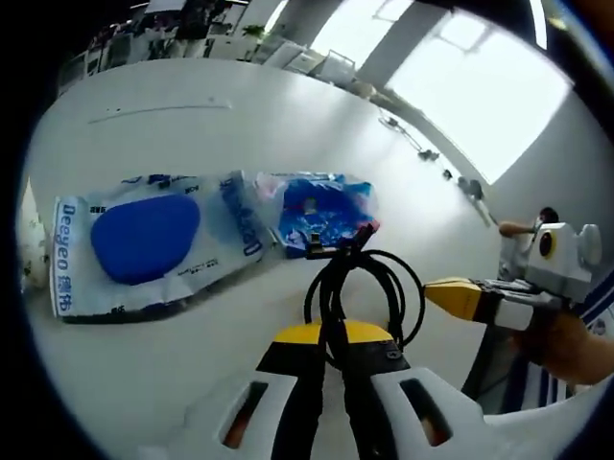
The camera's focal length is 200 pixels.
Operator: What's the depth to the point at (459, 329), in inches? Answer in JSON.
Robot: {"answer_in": 9.3}
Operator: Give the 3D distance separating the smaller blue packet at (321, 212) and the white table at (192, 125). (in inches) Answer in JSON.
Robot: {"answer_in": 9.3}
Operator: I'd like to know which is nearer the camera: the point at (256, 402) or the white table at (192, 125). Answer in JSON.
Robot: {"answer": "point at (256, 402)"}
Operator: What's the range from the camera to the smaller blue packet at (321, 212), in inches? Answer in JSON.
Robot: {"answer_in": 8.7}
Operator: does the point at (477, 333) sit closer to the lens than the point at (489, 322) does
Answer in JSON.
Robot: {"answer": false}
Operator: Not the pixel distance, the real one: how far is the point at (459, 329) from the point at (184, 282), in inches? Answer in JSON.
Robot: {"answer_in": 13.3}
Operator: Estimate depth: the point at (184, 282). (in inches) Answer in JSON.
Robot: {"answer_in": 4.4}
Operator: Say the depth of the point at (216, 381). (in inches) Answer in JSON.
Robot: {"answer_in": 3.6}
